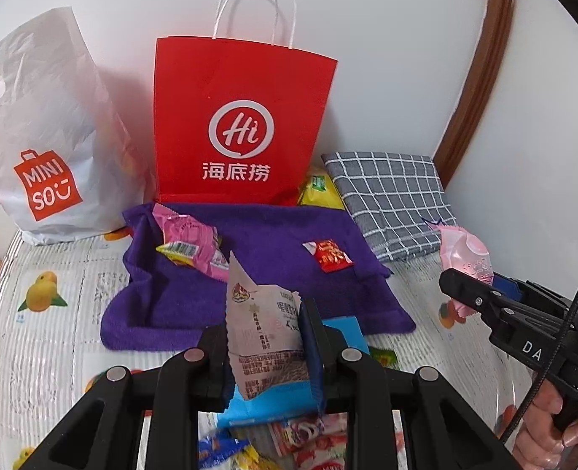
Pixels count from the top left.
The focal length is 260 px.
distance from camera to the red paper bag @ (x=238, y=124)? Tell me briefly.
Answer:
The depth at the red paper bag @ (x=238, y=124) is 30.4 centimetres.
distance from camera to the beige snack packet @ (x=265, y=339)? Tell me briefly.
Answer:
The depth at the beige snack packet @ (x=265, y=339) is 9.0 centimetres.
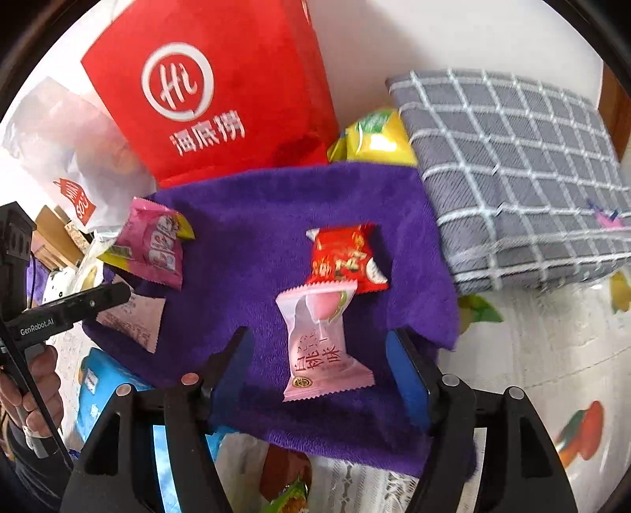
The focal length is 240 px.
distance from camera to the grey checked cloth @ (x=512, y=177)? Tell me briefly.
Answer:
The depth at the grey checked cloth @ (x=512, y=177) is 14.6 centimetres.
distance from camera to the yellow snack bag @ (x=374, y=137)? Tell me briefly.
Answer:
The depth at the yellow snack bag @ (x=374, y=137) is 19.9 centimetres.
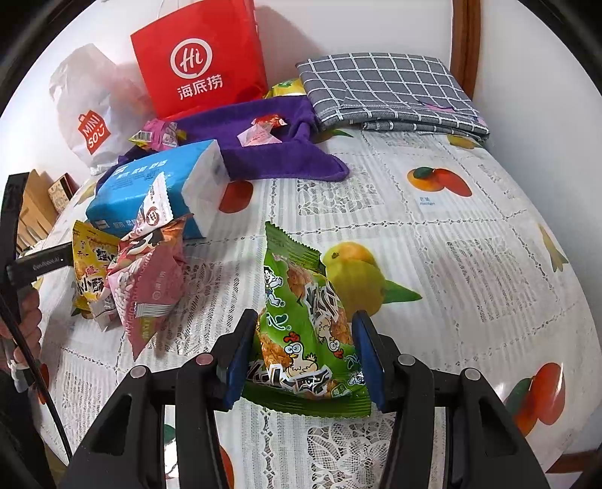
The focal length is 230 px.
distance from camera to the green packet @ (x=301, y=320)? Tell me briefly.
Answer:
The depth at the green packet @ (x=301, y=320) is 8.8 centimetres.
distance from camera to the spot at pixel (x=369, y=302)? Tell me briefly.
Answer:
The depth at the spot at pixel (x=369, y=302) is 14.6 centimetres.
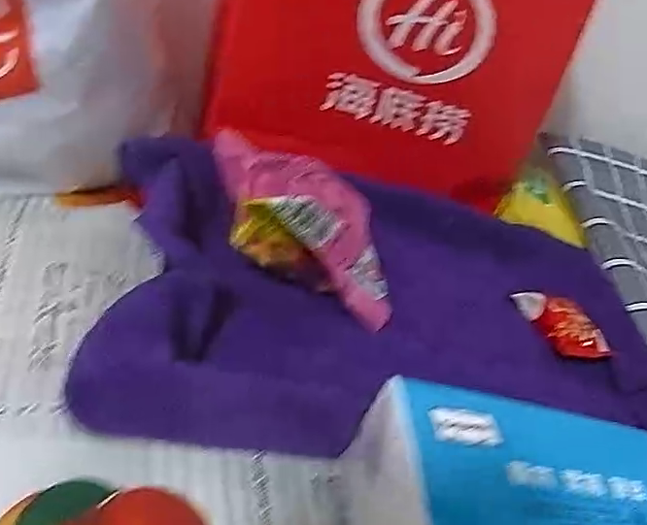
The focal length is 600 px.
distance from camera to the spot at pixel (x=206, y=312)? Tell me briefly.
Answer:
The depth at the spot at pixel (x=206, y=312) is 26.7 centimetres.
distance from camera to the blue box @ (x=546, y=520)? Tell me briefly.
Answer:
The depth at the blue box @ (x=546, y=520) is 18.7 centimetres.
